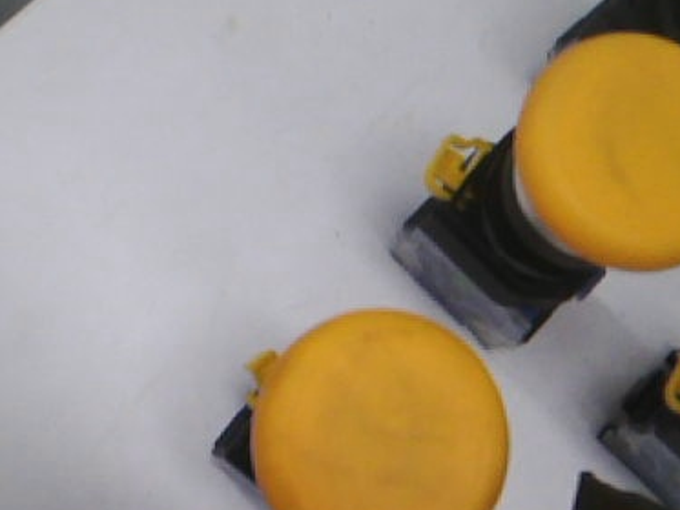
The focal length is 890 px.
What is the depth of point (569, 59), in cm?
14.4
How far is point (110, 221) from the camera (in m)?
0.207
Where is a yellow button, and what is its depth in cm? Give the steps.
Pixel: (380, 425)
Endpoints: (252, 442), (507, 442)
Apparent size = 507 - 252 = 255 px
Real size ~ 3.8 cm
Depth = focal length * real size / apparent size = 890 * 3.8 / 255 = 13.3 cm
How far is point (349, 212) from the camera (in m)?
0.214
